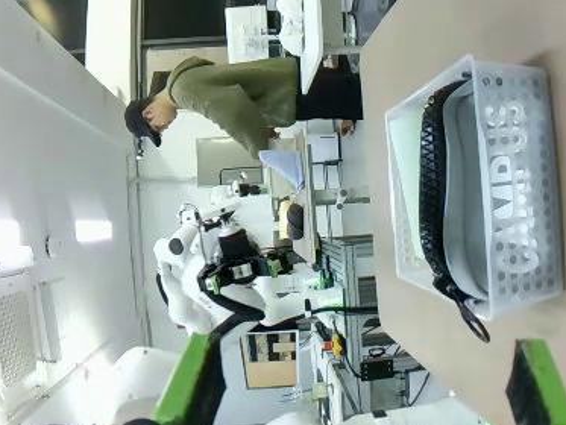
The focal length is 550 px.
Input: Checking: how far is the spot at pixel (90, 263) from my camera right now?
Output: Around 14.5 ft.
Input: Tell me how far it is between the spot at pixel (93, 236) and the spot at pixel (178, 140).
Output: Around 5.2 ft.
Input: If I drew a straight line from the spot at pixel (330, 49) to the spot at pixel (52, 281), how long would it be?
Output: Around 9.1 ft.
